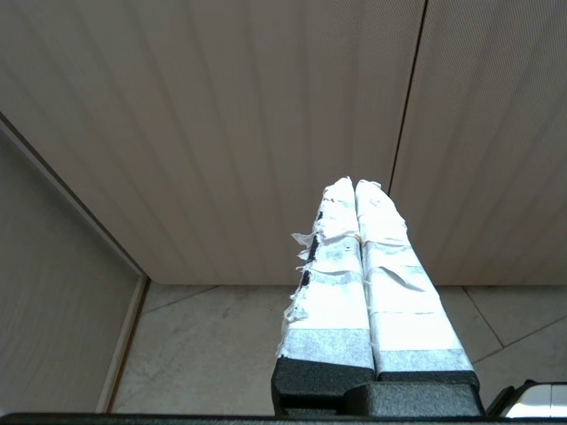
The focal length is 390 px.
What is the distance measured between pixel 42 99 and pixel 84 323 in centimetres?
38.2

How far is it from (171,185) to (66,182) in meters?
0.137

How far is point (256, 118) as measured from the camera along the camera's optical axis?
400mm

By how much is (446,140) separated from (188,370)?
0.602 meters

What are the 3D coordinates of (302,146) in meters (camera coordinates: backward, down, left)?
(-0.427, -0.073, -0.023)

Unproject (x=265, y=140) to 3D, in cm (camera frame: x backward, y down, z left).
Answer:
(-42.5, -7.8, 1.8)

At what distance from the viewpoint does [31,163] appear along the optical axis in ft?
1.745

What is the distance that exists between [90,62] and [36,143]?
0.156 metres

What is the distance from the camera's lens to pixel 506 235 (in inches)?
21.80

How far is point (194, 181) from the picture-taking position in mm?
495

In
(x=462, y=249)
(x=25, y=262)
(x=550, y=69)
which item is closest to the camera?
(x=550, y=69)

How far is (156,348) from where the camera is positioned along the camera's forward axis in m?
0.754

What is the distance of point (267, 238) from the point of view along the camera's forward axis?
604 mm

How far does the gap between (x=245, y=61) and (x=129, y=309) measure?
23.22 inches

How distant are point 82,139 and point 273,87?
230 mm

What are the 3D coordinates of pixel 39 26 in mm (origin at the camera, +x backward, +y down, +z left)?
(-340, -154, 200)

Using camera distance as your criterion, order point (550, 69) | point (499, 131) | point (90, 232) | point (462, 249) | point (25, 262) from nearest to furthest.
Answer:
1. point (550, 69)
2. point (499, 131)
3. point (25, 262)
4. point (462, 249)
5. point (90, 232)

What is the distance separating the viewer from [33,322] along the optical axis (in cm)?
53.8

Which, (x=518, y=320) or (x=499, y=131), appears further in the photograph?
(x=518, y=320)

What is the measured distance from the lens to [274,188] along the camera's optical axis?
49.5 cm

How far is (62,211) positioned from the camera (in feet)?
1.941

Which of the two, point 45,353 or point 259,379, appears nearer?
point 45,353

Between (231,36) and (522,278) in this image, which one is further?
(522,278)
